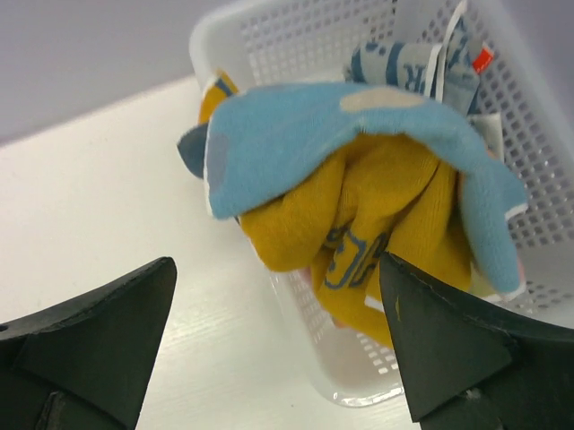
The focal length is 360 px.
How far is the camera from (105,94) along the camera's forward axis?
0.40 m

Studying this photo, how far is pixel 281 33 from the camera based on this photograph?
13.45 inches

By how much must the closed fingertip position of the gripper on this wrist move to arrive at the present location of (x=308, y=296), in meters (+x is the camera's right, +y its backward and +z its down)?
(0.021, -0.138, 0.045)

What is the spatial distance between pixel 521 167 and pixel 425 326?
0.29 meters

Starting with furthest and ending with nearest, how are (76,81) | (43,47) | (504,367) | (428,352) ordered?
(76,81)
(43,47)
(428,352)
(504,367)

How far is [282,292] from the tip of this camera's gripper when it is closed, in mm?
121

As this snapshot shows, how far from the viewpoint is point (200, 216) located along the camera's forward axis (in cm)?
38.9

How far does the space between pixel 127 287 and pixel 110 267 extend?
0.32 metres

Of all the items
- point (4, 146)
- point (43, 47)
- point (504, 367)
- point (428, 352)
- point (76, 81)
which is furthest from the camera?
point (4, 146)

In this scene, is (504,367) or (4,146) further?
(4,146)

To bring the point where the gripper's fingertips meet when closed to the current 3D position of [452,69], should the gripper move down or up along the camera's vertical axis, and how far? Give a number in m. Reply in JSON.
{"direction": "up", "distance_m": 0.149}

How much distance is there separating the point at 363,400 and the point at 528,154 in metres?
0.25

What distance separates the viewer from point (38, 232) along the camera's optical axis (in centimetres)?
39.6

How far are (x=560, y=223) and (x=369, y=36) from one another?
261 millimetres

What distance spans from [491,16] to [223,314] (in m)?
0.37

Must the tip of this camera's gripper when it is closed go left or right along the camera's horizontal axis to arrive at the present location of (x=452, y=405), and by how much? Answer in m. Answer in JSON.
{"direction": "right", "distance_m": 0.044}

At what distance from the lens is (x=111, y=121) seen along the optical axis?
41.4 centimetres

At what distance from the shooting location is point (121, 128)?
1.349 feet

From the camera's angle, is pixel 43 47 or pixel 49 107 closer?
pixel 43 47

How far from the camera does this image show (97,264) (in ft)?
1.27

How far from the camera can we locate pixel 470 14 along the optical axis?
0.31 meters

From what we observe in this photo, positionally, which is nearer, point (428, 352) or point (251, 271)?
point (428, 352)

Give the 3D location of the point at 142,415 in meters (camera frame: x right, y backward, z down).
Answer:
(-0.150, -0.358, 0.202)

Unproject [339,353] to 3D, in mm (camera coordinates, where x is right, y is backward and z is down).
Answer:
(41, -282, 109)

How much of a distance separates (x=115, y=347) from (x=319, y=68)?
1.218 feet

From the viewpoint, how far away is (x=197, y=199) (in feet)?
1.29

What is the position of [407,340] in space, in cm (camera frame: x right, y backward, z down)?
(3.8, -11.4, 4.0)
